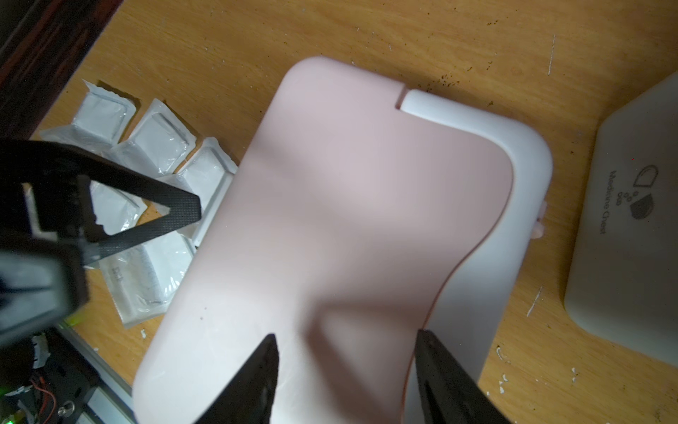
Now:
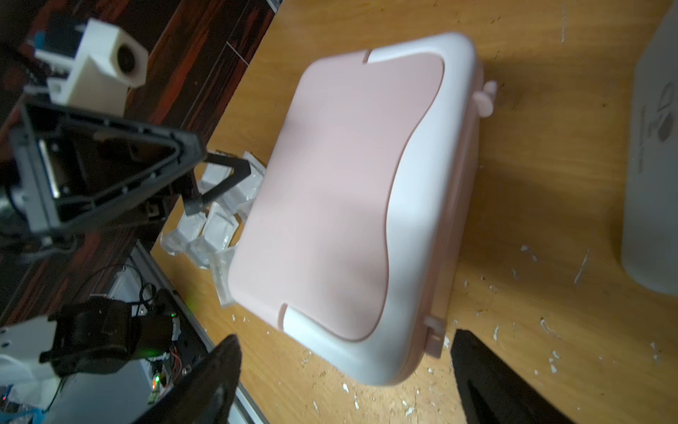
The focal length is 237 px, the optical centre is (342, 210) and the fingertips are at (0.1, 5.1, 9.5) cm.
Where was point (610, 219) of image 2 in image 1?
[561, 262]
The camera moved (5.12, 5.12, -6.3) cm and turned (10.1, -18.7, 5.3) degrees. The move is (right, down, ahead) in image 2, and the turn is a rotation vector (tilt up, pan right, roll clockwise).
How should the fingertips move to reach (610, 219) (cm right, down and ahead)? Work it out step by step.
Match in image 1: (561, 262)
Lens distortion: small
With the camera's turn undone = (561, 262) rotated by (-10.1, 18.7, -5.3) degrees = (817, 313)
Shift in x = 817 - 610 = 207 px
Pixels from centre = 817 - 342 = 475 px
Depth = (focal length · move right - pixels from centre · move ahead) / shift = (237 · 5.12 - 475 · (-6.3)) / 207 = (1213.44 - (-2992.5)) / 207 = 4205.94 / 207 = 20.3 cm
Right of the camera = (x - centre x) · depth / focal length = (610 - 342) · 20.3 / 237 = 23.0 cm
Down from the camera = (y - centre y) · depth / focal length = (219 - 210) · 20.3 / 237 = 0.8 cm
Offset = (right, down, depth) - fingertips = (23.0, 0.8, 20.3) - (0.1, 5.1, 9.5) = (22.9, -4.3, 10.8) cm
Between the fingers? no
